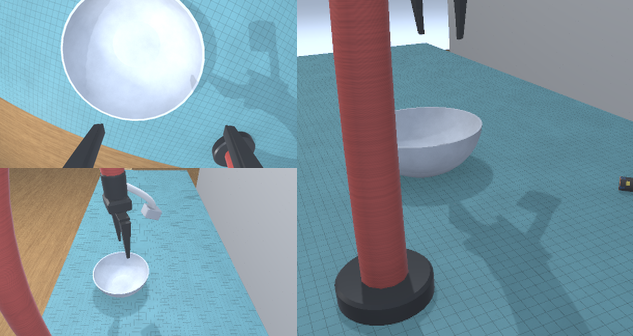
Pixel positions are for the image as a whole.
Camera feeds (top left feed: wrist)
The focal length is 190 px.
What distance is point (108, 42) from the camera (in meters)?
0.274

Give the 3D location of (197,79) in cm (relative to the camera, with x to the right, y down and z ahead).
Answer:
(5.8, -0.5, 22.2)

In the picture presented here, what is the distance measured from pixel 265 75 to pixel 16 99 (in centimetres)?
49.3

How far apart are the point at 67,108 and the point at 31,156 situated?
1.707 meters

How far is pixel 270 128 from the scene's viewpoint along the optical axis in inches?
12.94

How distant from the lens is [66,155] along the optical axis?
1.452 m

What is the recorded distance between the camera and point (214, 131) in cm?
33.9

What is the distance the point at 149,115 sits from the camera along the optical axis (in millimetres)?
257

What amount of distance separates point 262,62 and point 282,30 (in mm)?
63

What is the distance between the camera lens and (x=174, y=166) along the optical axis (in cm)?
138.3

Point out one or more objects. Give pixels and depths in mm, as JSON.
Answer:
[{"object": "bowl", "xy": [132, 50], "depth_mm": 278}]

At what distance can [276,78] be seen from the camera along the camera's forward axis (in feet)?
0.915

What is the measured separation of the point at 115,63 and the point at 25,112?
1.389 m

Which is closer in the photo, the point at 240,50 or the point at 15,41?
the point at 240,50

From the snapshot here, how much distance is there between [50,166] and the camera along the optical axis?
1.578 metres

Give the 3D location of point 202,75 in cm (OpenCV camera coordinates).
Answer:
(8.5, -1.2, 29.0)
